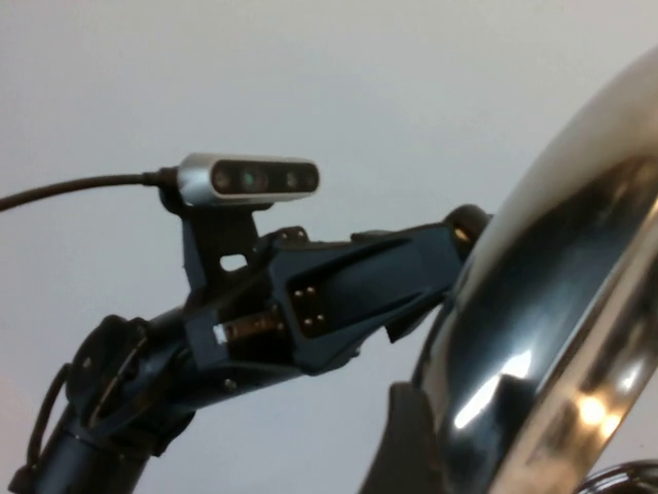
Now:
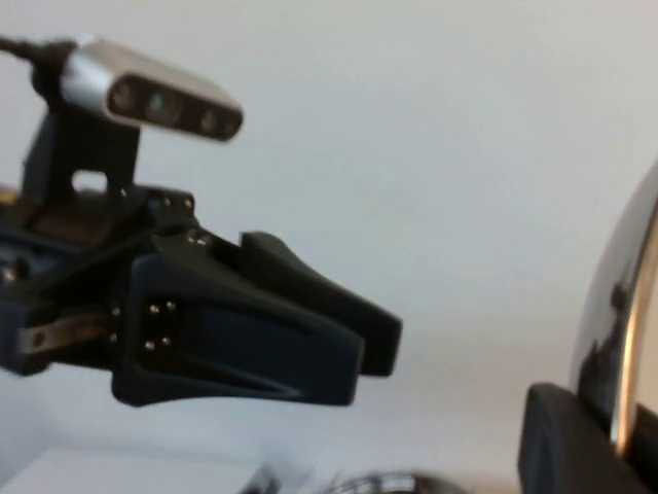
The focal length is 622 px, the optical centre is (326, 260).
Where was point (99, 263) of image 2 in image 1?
moved
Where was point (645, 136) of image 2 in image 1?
out of view
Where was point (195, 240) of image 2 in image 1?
moved
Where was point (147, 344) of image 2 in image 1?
moved
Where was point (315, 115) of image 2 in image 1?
[400, 177]
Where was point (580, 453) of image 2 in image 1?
on the gripper
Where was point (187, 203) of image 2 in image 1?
moved
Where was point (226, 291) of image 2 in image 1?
moved
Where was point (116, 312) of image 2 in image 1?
moved
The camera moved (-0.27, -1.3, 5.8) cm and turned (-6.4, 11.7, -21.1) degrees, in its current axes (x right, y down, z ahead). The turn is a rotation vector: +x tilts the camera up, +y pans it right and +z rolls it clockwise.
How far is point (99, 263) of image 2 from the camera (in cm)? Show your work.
Match in image 1: it moved, so can't triangulate
Depth by eye: about 19.2 cm
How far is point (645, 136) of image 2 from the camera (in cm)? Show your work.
Match in image 1: out of view, so can't triangulate
Depth by eye: about 42.5 cm
